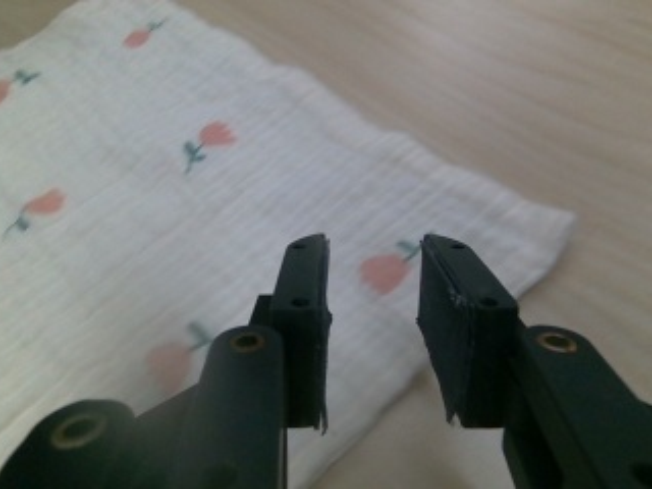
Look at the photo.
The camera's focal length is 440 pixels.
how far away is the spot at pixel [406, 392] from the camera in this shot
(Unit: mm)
About 131 millimetres.
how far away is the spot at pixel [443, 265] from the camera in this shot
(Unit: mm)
About 87 millimetres.
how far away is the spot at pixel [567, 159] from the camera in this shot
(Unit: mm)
About 164 millimetres.
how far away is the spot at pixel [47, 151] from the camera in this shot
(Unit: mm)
About 212 millimetres.
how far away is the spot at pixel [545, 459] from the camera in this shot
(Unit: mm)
About 61 millimetres.
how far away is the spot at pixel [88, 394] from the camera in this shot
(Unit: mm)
About 145 millimetres.
